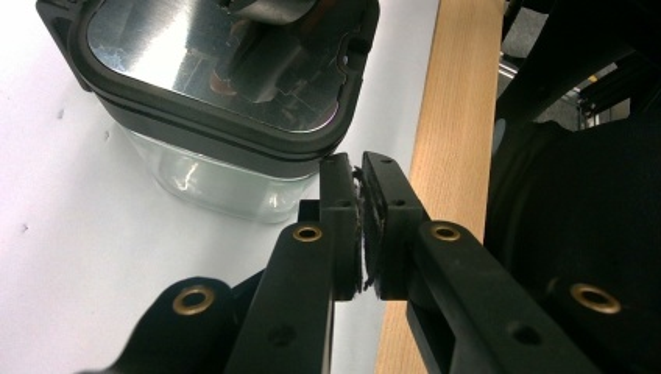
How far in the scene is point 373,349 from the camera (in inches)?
6.34

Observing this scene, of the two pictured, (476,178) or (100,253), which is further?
(476,178)

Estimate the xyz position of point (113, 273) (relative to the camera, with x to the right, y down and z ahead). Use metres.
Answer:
(-0.093, 0.037, 0.144)

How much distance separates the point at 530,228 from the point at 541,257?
21 millimetres

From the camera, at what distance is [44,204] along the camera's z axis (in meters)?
0.15

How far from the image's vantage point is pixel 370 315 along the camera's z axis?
0.545ft

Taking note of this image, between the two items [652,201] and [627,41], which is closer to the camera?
[652,201]

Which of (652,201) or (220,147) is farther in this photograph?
(652,201)

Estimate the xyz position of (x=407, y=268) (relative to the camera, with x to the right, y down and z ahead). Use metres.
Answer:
(0.015, 0.016, 0.065)

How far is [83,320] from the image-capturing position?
0.14 metres

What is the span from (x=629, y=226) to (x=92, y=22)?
264mm

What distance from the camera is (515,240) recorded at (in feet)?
0.75

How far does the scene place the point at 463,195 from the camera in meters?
0.21

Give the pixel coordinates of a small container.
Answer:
(194,183)

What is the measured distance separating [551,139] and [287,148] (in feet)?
0.89

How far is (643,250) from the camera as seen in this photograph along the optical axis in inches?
7.24

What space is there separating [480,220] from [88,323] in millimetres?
209

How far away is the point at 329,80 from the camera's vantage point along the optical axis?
97mm
